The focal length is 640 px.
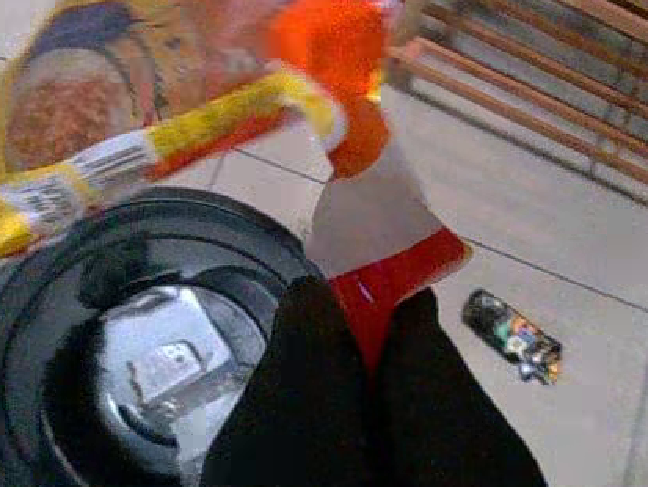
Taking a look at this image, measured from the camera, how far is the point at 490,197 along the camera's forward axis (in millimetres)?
729

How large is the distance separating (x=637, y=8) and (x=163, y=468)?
0.575 m

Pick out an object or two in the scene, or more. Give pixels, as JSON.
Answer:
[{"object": "orange-and-yellow snack wrapper", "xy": [140, 95]}]

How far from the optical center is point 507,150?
29.27 inches

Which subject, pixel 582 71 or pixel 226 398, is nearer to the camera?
pixel 226 398

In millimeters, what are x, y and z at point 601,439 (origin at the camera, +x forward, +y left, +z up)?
(701, -307, -217)

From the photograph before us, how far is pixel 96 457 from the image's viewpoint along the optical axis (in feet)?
1.731

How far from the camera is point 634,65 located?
2.540 feet

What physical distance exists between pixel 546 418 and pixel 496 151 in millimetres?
305

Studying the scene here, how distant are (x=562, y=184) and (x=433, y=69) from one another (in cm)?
20.5

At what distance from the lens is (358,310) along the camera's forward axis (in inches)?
3.12

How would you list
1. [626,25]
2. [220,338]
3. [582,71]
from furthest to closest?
1. [582,71]
2. [220,338]
3. [626,25]

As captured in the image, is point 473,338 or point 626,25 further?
point 473,338

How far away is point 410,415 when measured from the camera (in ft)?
0.213

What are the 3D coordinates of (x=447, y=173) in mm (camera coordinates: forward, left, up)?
(724, -140, 79)

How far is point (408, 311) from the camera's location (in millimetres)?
78

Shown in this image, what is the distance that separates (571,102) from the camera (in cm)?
77.1

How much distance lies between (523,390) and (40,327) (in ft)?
1.643
